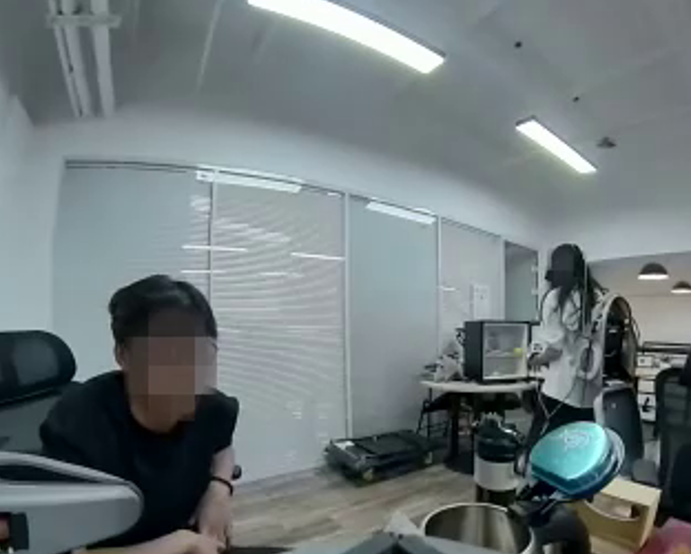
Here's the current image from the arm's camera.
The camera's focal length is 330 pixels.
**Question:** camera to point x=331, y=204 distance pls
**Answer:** Approximately 3.03 m

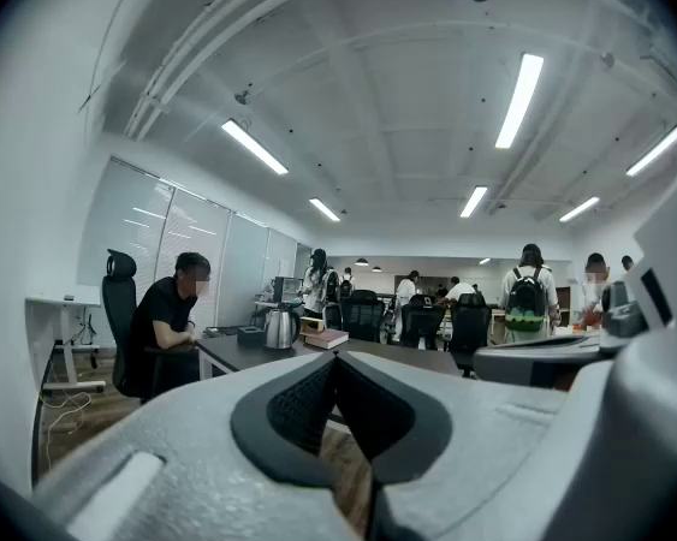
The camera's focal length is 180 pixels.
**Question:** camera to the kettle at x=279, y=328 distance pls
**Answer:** Approximately 0.88 m

